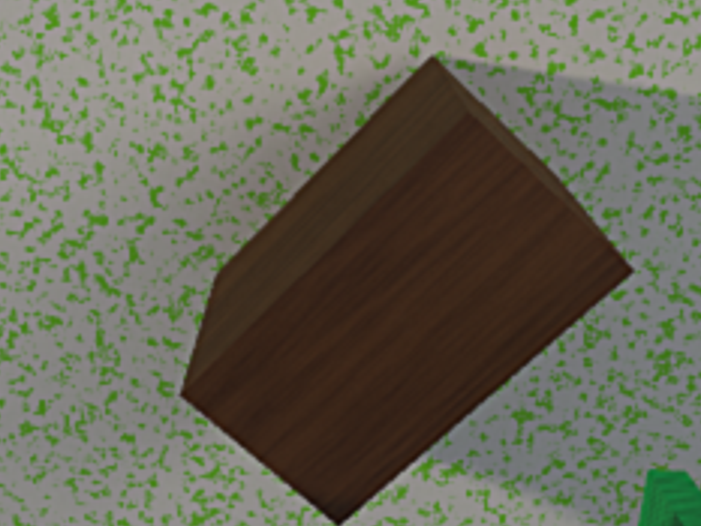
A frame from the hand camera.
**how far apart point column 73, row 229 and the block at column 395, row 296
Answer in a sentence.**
The Euclidean distance from point column 73, row 229 to the block at column 395, row 296 measures 0.082 metres.

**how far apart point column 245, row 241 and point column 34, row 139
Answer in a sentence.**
The Euclidean distance from point column 245, row 241 to point column 34, row 139 measures 0.047 metres.

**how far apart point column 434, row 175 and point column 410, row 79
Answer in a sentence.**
The Euclidean distance from point column 434, row 175 to point column 410, row 79 measures 0.049 metres.

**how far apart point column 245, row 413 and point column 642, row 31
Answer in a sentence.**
The Euclidean distance from point column 245, row 413 to point column 642, row 31 measures 0.102 metres.

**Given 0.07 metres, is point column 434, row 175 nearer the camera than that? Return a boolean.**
false

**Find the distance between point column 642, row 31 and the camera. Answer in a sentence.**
The camera is separated from point column 642, row 31 by 0.185 metres.

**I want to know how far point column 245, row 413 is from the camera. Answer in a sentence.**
The distance between the lens and point column 245, row 413 is 0.154 metres.

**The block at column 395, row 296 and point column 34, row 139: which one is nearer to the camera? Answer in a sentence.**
Checking the block at column 395, row 296 against point column 34, row 139, the one with less depth is the block at column 395, row 296.

